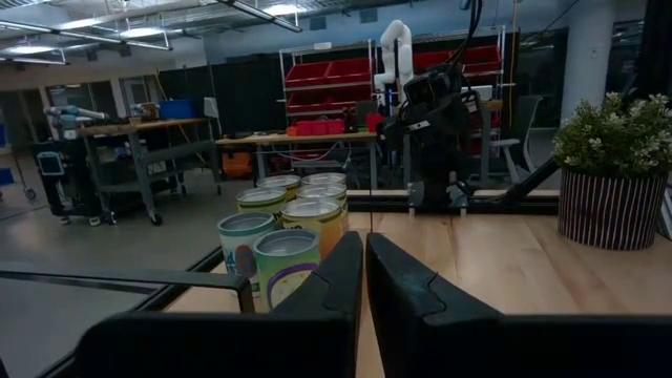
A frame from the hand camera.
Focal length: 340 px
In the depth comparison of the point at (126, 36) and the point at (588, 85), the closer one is the point at (588, 85).
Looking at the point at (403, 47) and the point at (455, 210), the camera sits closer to the point at (455, 210).
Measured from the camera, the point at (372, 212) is 0.78 m away.
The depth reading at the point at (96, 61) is 4.87 m.
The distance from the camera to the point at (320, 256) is 0.36 m.
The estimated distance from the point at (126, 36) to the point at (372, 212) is 5.58 m.
